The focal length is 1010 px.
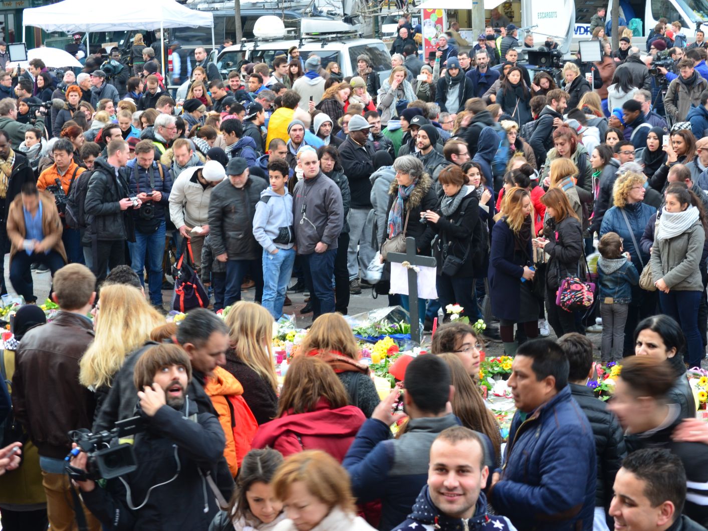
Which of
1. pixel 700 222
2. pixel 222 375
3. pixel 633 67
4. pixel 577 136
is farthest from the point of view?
pixel 633 67

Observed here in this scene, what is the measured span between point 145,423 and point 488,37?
781 inches

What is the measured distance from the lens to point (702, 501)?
12.2 ft

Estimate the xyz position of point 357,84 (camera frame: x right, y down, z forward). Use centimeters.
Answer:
(5, -271, 1513)

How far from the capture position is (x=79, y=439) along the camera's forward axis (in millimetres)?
4122

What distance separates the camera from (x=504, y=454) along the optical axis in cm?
469

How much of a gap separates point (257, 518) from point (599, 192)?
6.43 meters

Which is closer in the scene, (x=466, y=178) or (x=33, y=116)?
(x=466, y=178)

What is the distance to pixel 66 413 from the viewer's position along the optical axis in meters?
5.16

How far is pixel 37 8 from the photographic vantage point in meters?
24.2

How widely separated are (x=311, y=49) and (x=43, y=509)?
1520 centimetres

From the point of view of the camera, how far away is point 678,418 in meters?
3.86

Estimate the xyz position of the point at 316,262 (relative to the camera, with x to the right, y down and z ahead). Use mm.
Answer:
(-362, -32, 9866)

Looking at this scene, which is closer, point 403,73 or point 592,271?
point 592,271

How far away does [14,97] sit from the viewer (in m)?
18.8

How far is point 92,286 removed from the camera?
544cm

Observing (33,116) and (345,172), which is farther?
(33,116)

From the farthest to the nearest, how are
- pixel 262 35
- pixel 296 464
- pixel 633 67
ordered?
pixel 262 35 → pixel 633 67 → pixel 296 464

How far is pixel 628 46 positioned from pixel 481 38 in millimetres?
2935

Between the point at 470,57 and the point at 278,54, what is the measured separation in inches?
152

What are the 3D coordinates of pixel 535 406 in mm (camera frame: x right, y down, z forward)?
(727, 565, 4029)

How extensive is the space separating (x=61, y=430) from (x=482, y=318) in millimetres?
5332

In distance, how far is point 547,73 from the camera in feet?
49.0
